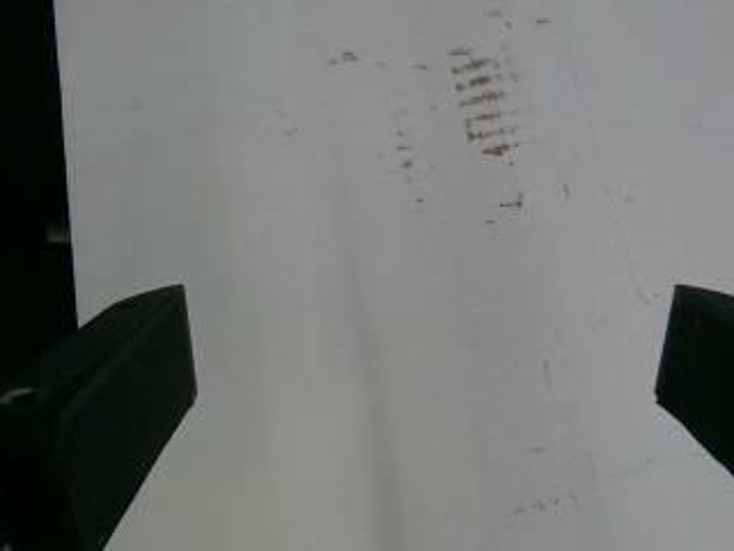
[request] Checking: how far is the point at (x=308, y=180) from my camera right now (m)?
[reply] The z-distance from the camera to the point at (x=308, y=180) is 0.280 metres.
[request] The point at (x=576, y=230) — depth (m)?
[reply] Seen from the camera, the point at (x=576, y=230) lies at a depth of 0.284 metres.
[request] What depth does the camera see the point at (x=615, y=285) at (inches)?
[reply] Along the camera's viewing axis, the point at (x=615, y=285) is 11.0 inches out.
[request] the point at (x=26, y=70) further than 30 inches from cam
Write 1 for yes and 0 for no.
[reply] 0
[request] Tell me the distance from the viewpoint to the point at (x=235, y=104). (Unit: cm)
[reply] Measured from the camera, the point at (x=235, y=104) is 28.5 centimetres away.
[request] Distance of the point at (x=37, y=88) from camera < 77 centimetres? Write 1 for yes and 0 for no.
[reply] 1
